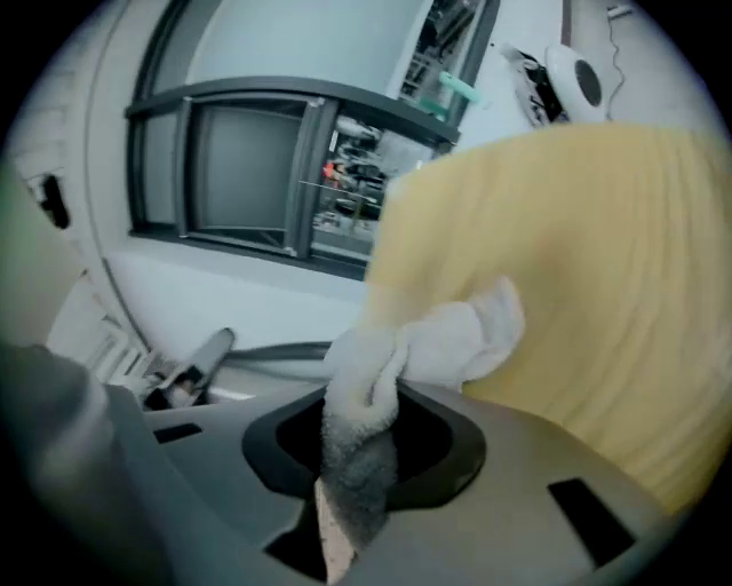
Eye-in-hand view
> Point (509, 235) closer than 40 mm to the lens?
no
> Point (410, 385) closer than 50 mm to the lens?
no
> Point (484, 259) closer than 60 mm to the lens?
no
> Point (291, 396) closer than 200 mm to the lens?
yes
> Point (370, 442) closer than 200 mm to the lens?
yes
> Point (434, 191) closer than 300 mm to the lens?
yes
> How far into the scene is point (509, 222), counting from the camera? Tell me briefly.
I'd estimate 93 mm.
